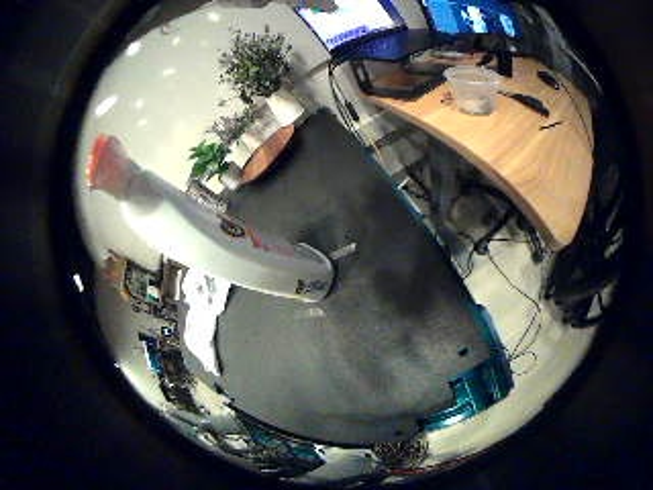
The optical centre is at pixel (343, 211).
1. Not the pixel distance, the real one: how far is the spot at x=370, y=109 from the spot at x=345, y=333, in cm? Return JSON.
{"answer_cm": 81.8}
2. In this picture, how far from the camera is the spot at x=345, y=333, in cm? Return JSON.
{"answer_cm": 14.4}
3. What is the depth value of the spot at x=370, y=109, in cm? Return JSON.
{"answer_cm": 66.5}
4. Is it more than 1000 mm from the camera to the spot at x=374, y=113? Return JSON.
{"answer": false}
